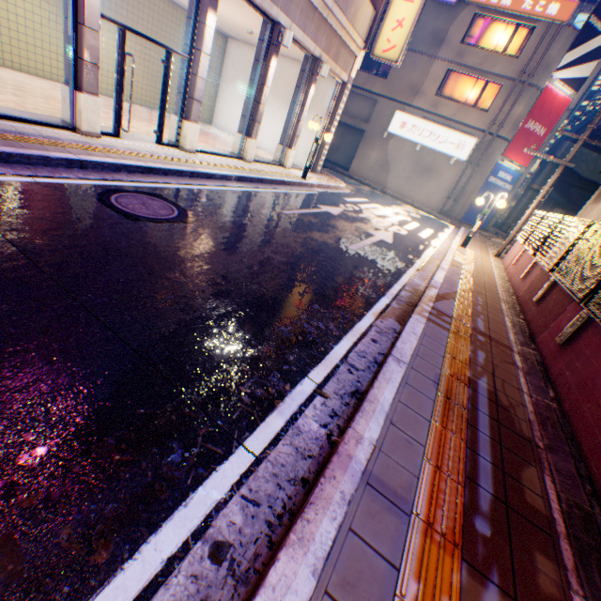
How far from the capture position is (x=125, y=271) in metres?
3.45

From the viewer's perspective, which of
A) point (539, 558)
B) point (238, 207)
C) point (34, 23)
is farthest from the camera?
point (34, 23)

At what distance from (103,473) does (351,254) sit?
623 centimetres

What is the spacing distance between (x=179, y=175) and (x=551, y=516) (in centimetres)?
842

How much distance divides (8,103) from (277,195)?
6600 mm

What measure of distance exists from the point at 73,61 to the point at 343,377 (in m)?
8.21

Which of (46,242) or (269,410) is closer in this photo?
(269,410)

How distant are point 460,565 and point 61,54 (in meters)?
17.4

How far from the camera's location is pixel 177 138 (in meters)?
9.10

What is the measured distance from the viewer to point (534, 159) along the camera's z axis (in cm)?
2130

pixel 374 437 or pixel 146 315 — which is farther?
pixel 146 315

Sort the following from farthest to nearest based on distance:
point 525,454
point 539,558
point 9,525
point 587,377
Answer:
point 587,377
point 525,454
point 539,558
point 9,525

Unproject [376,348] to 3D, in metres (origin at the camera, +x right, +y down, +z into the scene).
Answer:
(0.99, 0.63, 3.93)

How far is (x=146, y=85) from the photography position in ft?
46.4

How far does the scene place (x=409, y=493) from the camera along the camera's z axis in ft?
6.91

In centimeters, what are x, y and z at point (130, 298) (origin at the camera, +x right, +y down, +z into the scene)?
(-175, -2, 311)

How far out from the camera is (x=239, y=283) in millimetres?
4148

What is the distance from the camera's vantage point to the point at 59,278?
298 cm

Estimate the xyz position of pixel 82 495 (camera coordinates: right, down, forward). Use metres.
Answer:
(-1.19, 1.06, 1.64)

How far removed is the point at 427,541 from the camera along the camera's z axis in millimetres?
1860

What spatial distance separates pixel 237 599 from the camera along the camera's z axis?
1.50 meters

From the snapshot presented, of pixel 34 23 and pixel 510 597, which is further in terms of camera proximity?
pixel 34 23

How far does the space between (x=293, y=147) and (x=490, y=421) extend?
1342 centimetres
